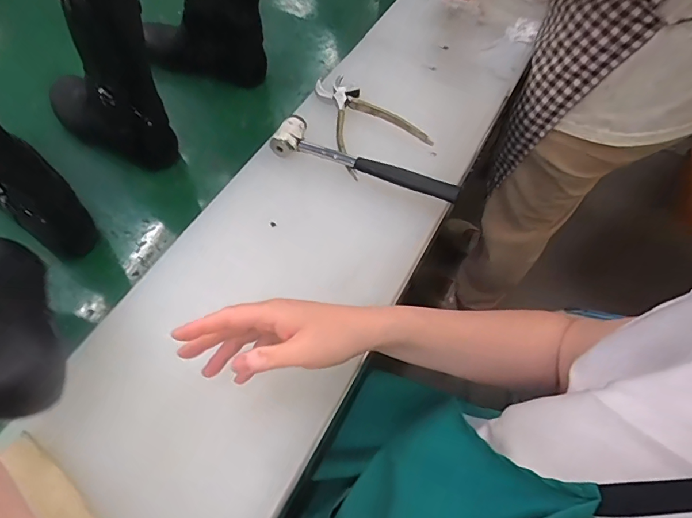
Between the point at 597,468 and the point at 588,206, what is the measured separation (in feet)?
4.996

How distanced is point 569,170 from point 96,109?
0.698 m

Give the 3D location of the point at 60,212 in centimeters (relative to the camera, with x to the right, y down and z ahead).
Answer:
(-30.5, -5.0, 46.6)

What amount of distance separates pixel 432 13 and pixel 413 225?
432mm

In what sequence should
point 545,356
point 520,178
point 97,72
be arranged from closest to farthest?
1. point 545,356
2. point 97,72
3. point 520,178

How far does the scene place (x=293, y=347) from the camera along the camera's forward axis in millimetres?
346

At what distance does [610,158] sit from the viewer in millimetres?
701

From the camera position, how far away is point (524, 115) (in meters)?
0.701

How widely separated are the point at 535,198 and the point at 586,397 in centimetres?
61.6

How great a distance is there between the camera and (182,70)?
74.8 cm

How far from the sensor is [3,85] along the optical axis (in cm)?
80.7

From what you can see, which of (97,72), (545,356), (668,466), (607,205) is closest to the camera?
(668,466)

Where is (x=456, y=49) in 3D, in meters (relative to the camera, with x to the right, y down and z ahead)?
(0.179, -0.346, 0.761)

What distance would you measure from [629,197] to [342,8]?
112.6 centimetres

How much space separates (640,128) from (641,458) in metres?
0.537

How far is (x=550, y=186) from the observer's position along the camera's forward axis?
797 millimetres

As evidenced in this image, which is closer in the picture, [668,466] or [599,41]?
[668,466]

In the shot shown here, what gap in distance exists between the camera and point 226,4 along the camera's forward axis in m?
0.642

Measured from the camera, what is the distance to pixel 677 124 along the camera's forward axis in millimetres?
620

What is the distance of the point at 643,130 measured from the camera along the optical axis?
2.064 ft

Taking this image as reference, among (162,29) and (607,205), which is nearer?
(162,29)

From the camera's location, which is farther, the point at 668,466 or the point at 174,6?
the point at 174,6

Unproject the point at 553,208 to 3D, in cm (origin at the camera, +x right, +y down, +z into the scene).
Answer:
(37.0, -9.1, 84.7)
